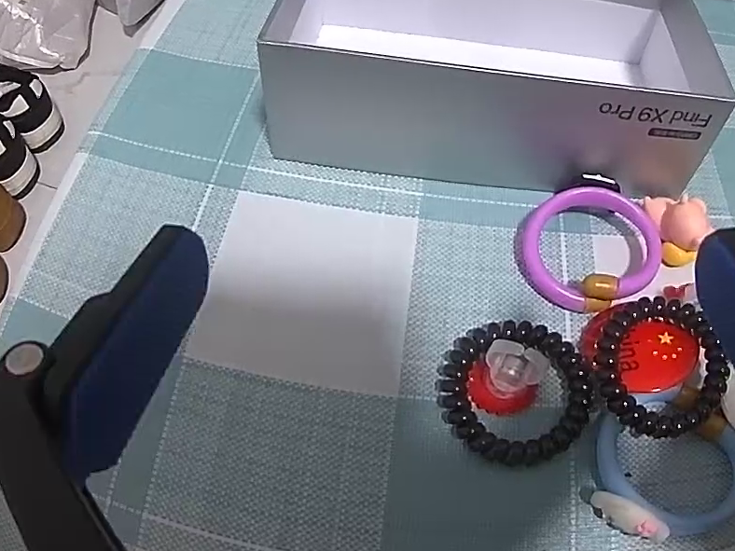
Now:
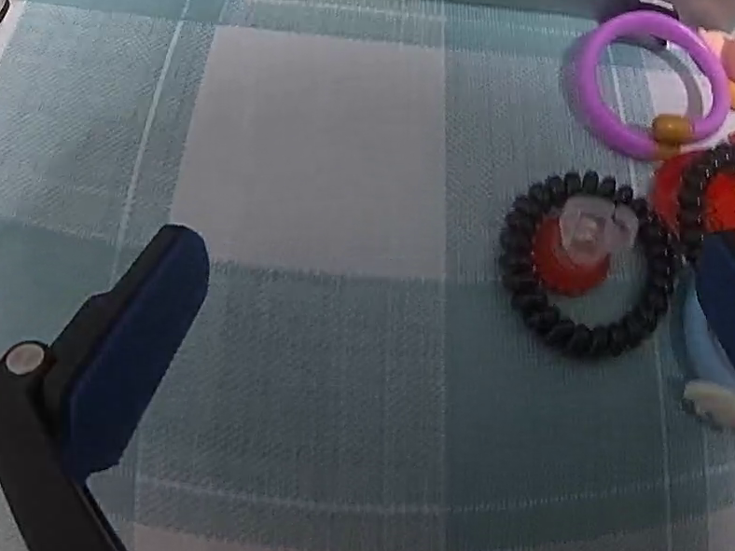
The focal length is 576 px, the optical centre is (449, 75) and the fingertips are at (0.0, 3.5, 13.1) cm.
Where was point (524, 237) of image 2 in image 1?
[460, 369]
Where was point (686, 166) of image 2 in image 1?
[609, 317]
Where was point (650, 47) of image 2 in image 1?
[598, 214]
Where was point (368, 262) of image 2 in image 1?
[338, 379]
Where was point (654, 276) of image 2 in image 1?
[572, 407]
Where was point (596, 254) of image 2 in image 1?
[518, 385]
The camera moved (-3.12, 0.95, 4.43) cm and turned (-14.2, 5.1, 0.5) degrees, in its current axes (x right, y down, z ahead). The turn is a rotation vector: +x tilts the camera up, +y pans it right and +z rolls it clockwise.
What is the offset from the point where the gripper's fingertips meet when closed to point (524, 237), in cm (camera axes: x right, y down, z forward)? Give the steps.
Same point in image 1: (460, 369)
Lens distortion: significant, but it mostly cancels in the depth
Corrected for the turn = (460, 369) rotated by (14.2, -5.1, -0.5) degrees = (411, 207)
Shift in x = 411 − 524 = -113 px
Pixels from centre = 411 − 449 = -38 px
Depth = (focal length × move right − pixels from centre × move ahead) / shift = (576 × (-3.12) − (-38) × 4.43) / (-113) = (-1797.12 − (-168.34)) / (-113) = -1628.78 / (-113) = 14.4 cm
Right of the camera ≈ 1.9 cm
Down from the camera ≈ 4.2 cm
Offset = (right, down, depth) − fingertips = (1.9, 4.2, 14.4) − (0.0, 3.5, 13.1) = (1.9, 0.7, 1.3) cm
Would the fingertips close on that exact spot? maybe
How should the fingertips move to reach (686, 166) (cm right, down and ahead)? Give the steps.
Same point in image 1: (609, 317)
Lens distortion: significant, but it mostly cancels in the depth
Corrected for the turn = (609, 317) rotated by (14.2, -5.1, -0.5) degrees = (547, 158)
Shift in x = 547 − 686 = -139 px
Pixels from centre = 547 − 449 = 98 px
Depth = (focal length × move right − pixels from centre × move ahead) / shift = (576 × (-3.12) − 98 × 4.43) / (-139) = (-1797.12 − 434.14) / (-139) = -2231.26 / (-139) = 16.1 cm
Right of the camera ≈ 7.1 cm
Down from the camera ≈ 2.7 cm
Offset = (right, down, depth) − fingertips = (7.1, 2.7, 16.1) − (0.0, 3.5, 13.1) = (7.1, -0.8, 3.0) cm
Would the fingertips close on that exact spot? no
